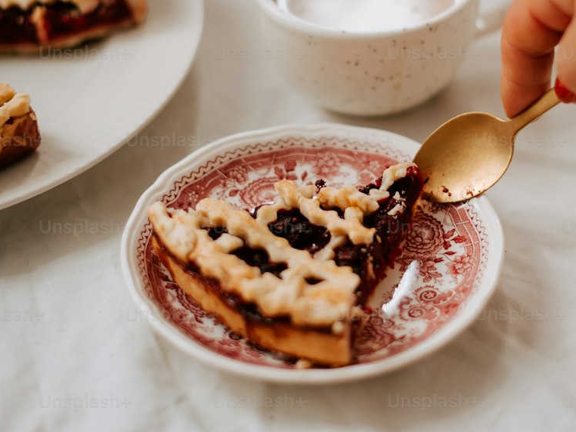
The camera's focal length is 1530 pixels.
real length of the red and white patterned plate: 15.4cm
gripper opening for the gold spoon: 3.3cm
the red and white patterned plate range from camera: 61.9cm
